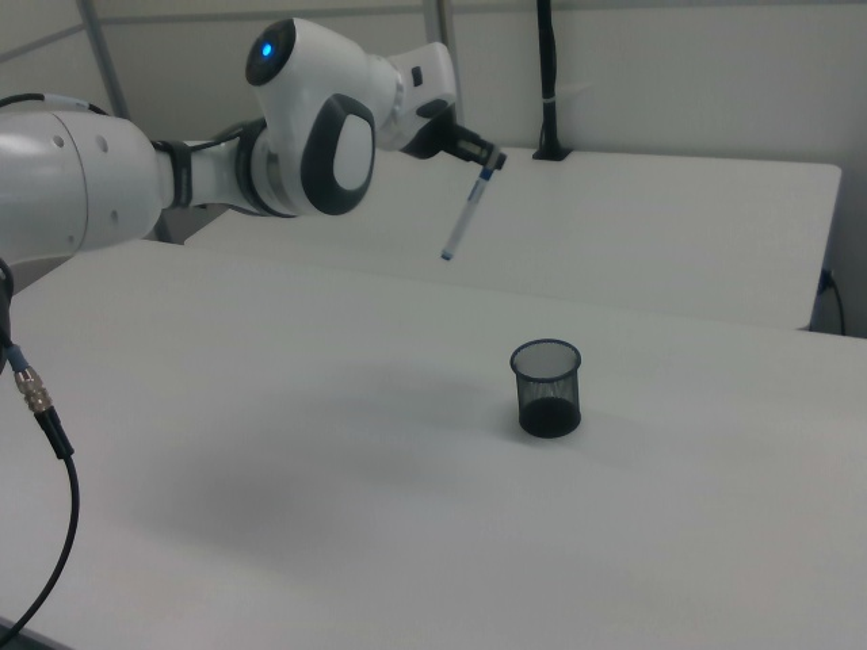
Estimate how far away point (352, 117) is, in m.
0.781
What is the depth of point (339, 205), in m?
0.799
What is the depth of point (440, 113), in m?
0.899
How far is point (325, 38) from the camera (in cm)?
77.3
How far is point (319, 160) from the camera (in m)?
0.767
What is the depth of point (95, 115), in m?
0.627
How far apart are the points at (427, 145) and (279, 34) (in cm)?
21.1
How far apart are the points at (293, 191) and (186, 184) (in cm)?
10.5
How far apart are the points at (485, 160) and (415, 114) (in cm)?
12.1
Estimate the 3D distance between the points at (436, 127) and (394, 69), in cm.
8.3
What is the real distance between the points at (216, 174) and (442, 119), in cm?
25.2
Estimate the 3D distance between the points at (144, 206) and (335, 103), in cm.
22.4
